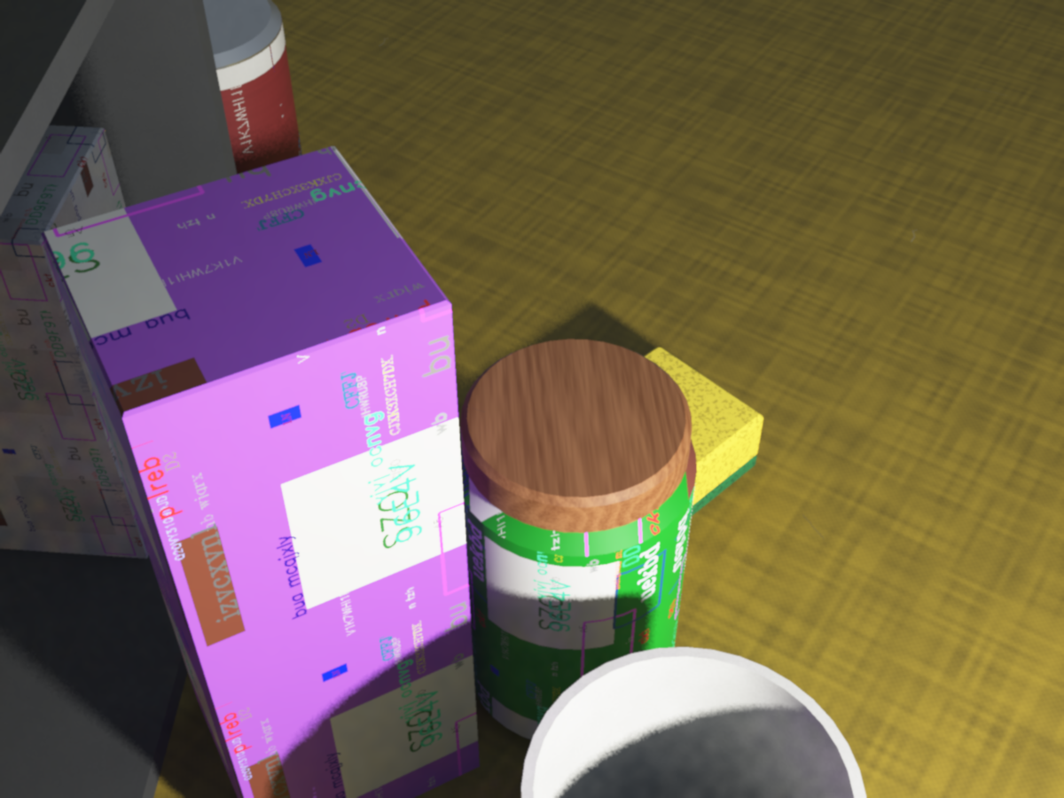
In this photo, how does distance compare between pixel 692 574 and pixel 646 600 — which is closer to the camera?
pixel 646 600

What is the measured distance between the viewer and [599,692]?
0.363m

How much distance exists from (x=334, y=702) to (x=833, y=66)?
51.8 cm

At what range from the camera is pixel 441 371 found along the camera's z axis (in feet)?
1.046

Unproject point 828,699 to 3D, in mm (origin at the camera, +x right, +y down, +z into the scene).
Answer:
(105, 106, 474)

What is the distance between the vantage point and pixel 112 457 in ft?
1.519

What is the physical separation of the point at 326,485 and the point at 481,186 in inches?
15.04

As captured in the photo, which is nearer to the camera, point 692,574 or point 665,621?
point 665,621

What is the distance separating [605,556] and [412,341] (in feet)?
0.344

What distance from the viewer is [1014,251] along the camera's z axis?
2.122ft

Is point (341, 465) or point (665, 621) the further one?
point (665, 621)

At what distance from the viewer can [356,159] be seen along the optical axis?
70.1cm

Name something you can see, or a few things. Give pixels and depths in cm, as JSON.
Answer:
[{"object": "box", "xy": [290, 470], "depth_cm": 31.6}]

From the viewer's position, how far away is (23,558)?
19.89 inches

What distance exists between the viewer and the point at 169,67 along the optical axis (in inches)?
18.82

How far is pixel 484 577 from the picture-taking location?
1.336 ft

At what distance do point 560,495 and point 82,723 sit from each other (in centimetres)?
20.0

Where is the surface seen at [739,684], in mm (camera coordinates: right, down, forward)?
(57, 78, 365)
